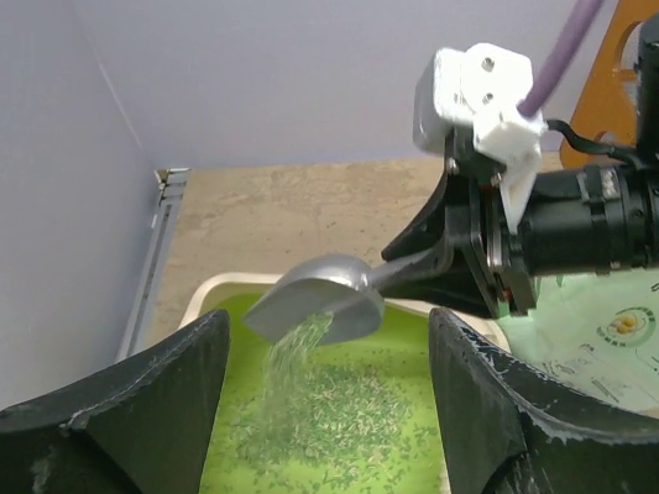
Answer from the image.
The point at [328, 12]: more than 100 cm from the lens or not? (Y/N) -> N
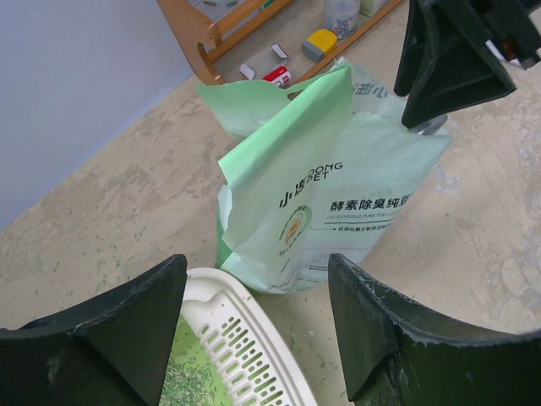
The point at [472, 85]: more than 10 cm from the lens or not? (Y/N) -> Y
